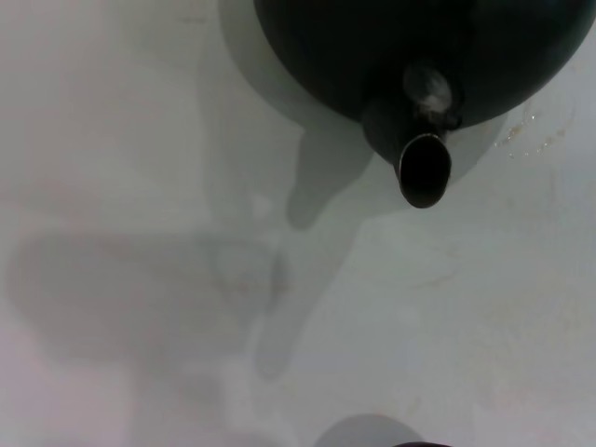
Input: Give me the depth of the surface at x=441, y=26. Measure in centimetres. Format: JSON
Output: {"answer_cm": 17.7}
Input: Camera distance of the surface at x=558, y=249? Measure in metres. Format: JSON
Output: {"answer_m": 0.239}
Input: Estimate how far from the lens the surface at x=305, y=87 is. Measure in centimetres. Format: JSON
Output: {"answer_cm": 22.1}
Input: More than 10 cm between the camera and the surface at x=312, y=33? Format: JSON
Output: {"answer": true}
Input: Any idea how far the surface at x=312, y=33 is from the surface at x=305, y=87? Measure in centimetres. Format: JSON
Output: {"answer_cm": 3.1}
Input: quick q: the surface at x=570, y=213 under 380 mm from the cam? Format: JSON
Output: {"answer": true}
